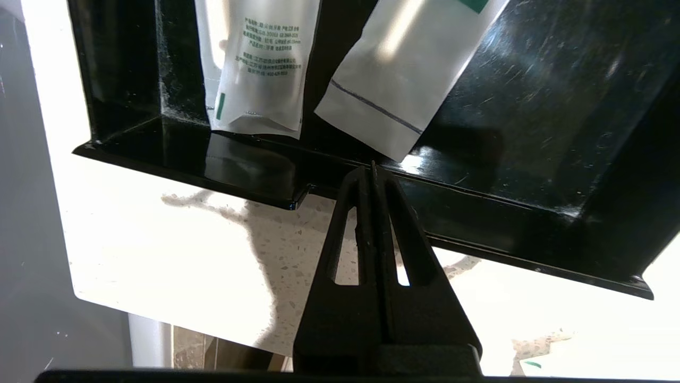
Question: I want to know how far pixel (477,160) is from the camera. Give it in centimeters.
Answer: About 15.1 cm.

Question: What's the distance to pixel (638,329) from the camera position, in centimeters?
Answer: About 19.4 cm.

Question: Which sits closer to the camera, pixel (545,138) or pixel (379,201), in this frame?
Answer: Pixel (379,201).

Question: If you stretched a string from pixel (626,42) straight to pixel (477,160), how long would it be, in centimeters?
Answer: About 6.4 cm.

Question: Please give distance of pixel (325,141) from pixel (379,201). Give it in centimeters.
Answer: About 5.4 cm.

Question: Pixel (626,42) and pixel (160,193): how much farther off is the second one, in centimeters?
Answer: About 7.1 cm.

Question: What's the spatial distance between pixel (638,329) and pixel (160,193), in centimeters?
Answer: About 28.1 cm.

